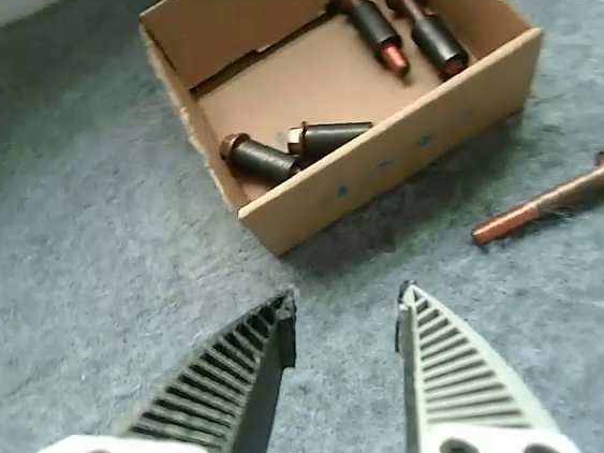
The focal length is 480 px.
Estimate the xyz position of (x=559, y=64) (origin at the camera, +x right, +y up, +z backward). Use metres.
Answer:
(0.133, 0.083, -0.248)

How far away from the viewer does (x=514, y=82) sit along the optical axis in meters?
0.22

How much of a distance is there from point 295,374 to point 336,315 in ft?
0.11

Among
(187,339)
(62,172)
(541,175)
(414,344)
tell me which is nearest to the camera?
(414,344)

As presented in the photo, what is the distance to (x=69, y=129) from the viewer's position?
0.33 m

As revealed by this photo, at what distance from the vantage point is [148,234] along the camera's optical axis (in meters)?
0.28

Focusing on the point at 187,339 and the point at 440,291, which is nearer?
the point at 440,291

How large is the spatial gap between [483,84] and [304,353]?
0.15 metres

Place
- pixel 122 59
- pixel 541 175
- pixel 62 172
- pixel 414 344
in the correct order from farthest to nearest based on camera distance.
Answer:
pixel 122 59 > pixel 62 172 > pixel 541 175 > pixel 414 344

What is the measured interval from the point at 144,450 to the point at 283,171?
18.5 cm

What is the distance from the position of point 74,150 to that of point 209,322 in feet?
0.53

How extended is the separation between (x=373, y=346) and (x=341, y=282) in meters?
0.03

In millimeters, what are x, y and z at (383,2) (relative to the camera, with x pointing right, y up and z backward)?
(50, 137, -297)

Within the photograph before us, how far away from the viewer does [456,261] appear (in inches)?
8.82

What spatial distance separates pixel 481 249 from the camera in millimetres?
223

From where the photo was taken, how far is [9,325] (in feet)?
0.93

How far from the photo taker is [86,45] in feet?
1.20

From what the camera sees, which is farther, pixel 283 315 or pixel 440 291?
pixel 440 291

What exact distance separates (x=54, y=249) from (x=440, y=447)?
0.28 m

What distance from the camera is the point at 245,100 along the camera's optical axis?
29.8cm

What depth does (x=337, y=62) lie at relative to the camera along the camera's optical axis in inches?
11.39

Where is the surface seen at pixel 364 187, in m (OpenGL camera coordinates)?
(0.030, 0.019, -0.233)
